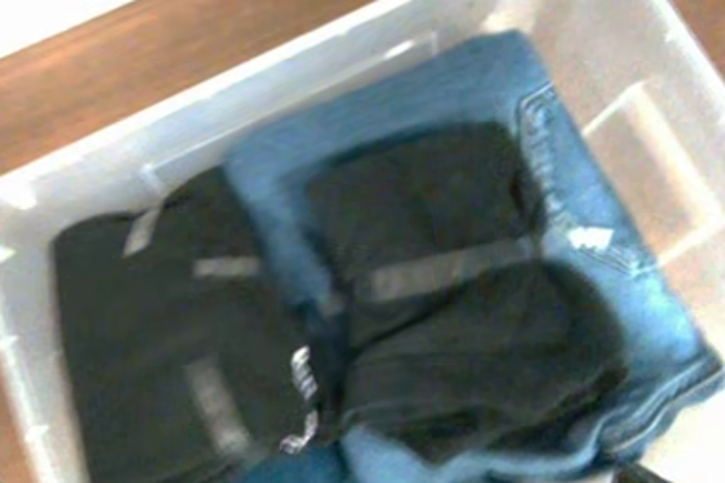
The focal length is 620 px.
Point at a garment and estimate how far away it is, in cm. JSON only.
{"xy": [181, 337], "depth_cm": 30.3}
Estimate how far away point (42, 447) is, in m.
0.310
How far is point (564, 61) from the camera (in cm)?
39.1
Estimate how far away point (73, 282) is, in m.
0.345
